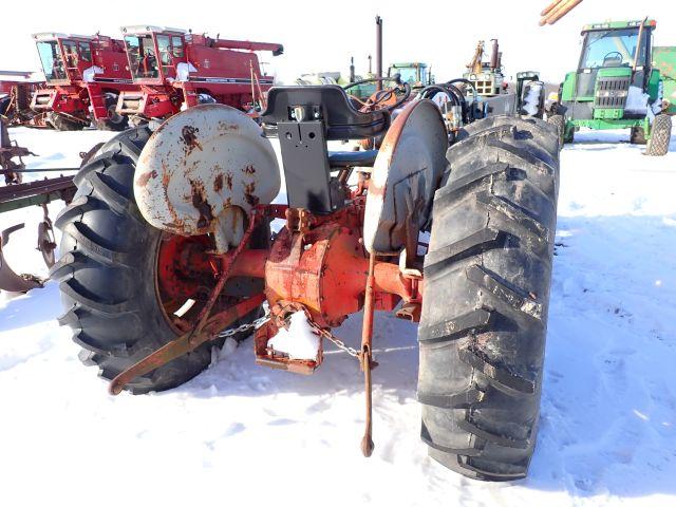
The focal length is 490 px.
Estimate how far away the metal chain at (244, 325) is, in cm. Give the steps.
Edges: (219, 338), (269, 313)
Actual size ≈ 28.8 cm
Apparent size = √((269 − 219)² + (338 − 313)²) = 56 px
Distance = focal length × actual size ÷ apparent size = 490 × 28.8 ÷ 56 = 252.0 cm
